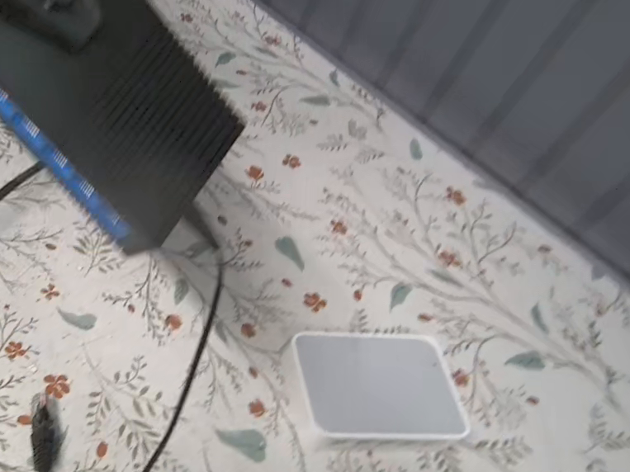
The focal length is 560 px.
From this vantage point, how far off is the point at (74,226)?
39.2 centimeters from the camera.
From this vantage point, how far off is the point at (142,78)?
20.8 centimeters from the camera.
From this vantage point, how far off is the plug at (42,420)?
28.4 centimeters from the camera.
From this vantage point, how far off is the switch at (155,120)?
21.0 centimeters from the camera.
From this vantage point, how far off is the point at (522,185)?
64.3 centimeters from the camera.
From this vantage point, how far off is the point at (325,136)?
57.0 centimeters from the camera.
